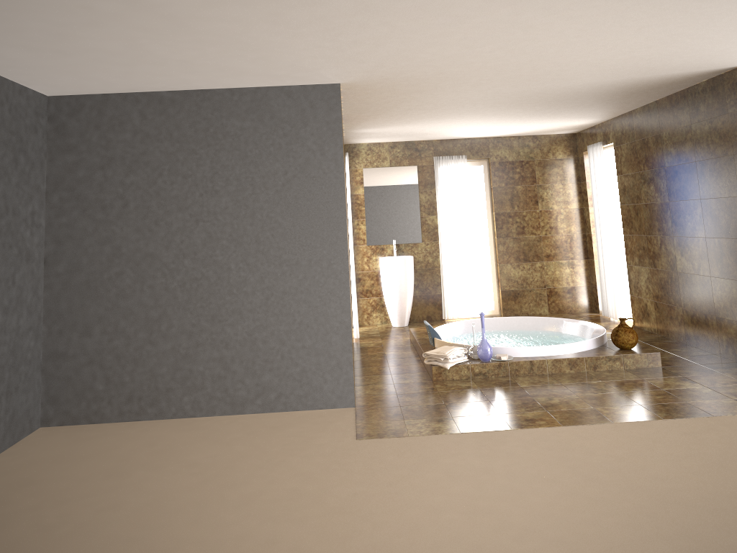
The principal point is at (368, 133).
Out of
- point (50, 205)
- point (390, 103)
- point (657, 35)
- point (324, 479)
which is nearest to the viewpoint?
point (324, 479)

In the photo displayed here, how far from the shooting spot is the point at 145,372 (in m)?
4.68

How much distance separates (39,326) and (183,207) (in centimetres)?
136

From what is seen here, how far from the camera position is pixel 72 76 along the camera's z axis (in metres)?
4.41

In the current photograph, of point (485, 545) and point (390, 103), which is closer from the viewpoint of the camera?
point (485, 545)

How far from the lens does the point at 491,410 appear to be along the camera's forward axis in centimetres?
443

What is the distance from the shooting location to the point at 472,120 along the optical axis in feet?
24.0

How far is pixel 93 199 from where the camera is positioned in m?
4.85

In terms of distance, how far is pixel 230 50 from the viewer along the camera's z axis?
3963 millimetres

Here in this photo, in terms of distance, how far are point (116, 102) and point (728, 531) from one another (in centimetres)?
466

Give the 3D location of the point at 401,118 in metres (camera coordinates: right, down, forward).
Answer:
(0.36, -0.17, 6.91)

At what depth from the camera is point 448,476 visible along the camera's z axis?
11.0 feet

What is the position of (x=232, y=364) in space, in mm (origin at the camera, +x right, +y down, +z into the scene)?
(-1031, 1748, 4702)

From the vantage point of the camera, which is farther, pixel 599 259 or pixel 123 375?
pixel 599 259

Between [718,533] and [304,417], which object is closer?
[718,533]

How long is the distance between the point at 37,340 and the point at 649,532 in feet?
13.6

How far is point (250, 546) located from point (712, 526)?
1989 millimetres

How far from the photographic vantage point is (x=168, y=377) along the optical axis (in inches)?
184

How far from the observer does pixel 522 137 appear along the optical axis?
29.3 feet

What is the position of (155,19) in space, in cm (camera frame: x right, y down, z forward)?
(-114, -61, 332)

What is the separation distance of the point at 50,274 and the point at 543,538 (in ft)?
12.7

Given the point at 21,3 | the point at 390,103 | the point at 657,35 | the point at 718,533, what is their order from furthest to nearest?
the point at 390,103 → the point at 657,35 → the point at 21,3 → the point at 718,533

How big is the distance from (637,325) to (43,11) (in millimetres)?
6970
